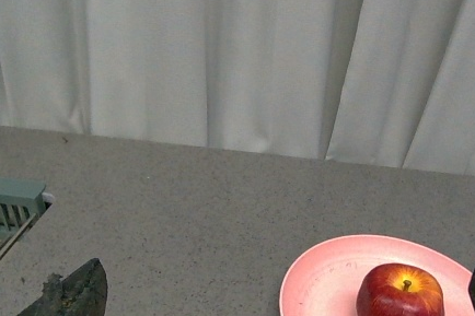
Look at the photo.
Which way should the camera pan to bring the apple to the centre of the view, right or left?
right

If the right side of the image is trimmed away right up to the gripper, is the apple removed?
yes

